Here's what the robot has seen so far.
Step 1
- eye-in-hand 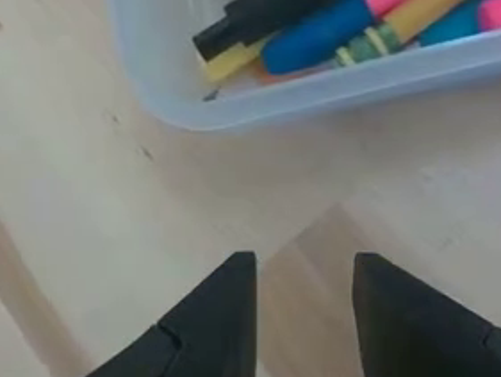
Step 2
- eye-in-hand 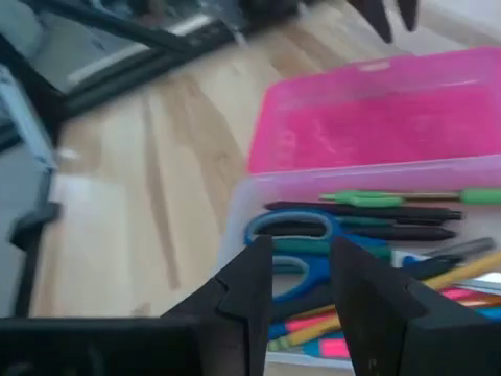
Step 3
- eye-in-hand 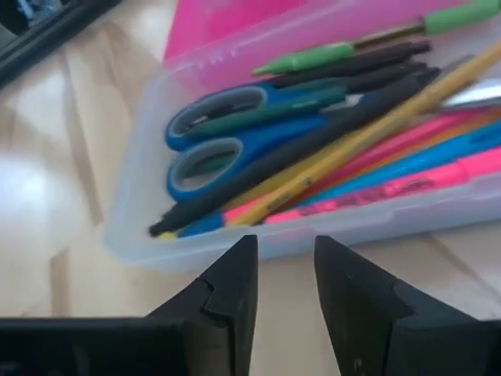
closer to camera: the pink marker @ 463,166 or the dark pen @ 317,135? the pink marker
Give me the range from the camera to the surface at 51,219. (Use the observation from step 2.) 0.391 meters
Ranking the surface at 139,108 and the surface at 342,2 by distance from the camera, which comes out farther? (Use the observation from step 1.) the surface at 139,108
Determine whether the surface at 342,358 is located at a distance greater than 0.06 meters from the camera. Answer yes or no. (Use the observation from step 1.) yes
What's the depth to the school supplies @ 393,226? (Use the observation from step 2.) 0.231 meters
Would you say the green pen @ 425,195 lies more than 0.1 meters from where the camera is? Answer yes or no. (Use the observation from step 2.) yes
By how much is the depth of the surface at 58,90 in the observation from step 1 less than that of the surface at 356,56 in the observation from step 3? 0.032 meters
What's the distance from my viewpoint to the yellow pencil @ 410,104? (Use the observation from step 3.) 0.144 meters
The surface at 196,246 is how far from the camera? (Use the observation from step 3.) 0.141 meters
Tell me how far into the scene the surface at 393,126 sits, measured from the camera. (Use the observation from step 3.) 0.144 meters
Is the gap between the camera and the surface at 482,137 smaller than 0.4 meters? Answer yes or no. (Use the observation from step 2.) yes
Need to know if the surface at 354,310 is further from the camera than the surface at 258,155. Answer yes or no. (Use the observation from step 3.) no
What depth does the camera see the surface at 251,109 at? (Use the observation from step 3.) 0.185 meters
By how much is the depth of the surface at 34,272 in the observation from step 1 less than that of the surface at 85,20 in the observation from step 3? 0.326 meters
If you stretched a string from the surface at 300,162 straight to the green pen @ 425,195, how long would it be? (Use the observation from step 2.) 0.113 meters
